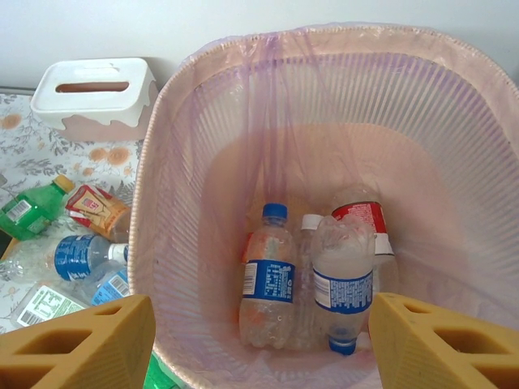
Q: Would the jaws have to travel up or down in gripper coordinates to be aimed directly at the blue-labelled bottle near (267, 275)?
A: The gripper should go down.
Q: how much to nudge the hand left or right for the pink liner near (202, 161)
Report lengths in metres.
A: My estimate is 0.051 m left.
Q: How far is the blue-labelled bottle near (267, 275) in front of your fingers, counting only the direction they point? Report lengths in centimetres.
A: Looks like 19.9 cm.
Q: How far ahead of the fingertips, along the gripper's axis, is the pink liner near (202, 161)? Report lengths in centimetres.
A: Around 19.4 cm to go.
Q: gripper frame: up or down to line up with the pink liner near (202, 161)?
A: You'd move down.
